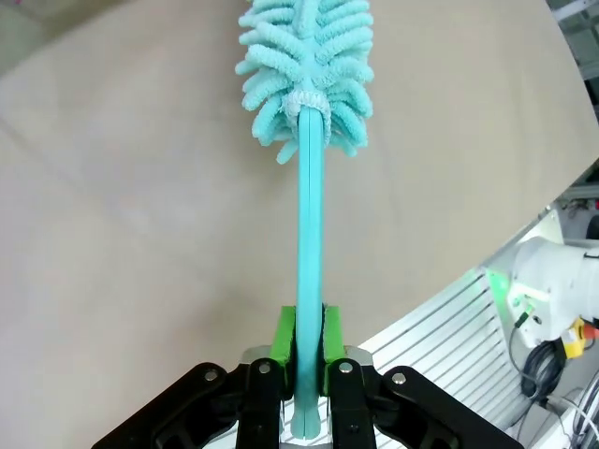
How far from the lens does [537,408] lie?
568 mm

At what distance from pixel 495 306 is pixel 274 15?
592mm

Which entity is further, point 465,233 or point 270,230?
point 465,233

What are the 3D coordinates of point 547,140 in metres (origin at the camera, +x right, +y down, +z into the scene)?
(0.345, -0.127, 0.382)

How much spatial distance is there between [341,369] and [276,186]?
21.0cm

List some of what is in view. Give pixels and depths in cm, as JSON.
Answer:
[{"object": "turquoise duster", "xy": [308, 84], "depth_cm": 12.8}]

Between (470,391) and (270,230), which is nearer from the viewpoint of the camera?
(270,230)

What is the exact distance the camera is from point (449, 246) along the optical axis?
33.9 centimetres

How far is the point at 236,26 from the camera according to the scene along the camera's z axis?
10.87 inches

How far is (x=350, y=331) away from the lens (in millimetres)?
314

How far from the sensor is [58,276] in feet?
0.806

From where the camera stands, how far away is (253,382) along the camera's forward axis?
0.094m

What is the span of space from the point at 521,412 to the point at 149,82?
904 millimetres

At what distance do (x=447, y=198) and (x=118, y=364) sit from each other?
0.365m

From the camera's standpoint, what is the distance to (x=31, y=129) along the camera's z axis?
9.13 inches

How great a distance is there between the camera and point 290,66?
0.125m

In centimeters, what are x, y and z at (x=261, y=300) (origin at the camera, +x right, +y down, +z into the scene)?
(-3.7, 6.2, 29.3)

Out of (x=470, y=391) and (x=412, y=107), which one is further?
(x=470, y=391)
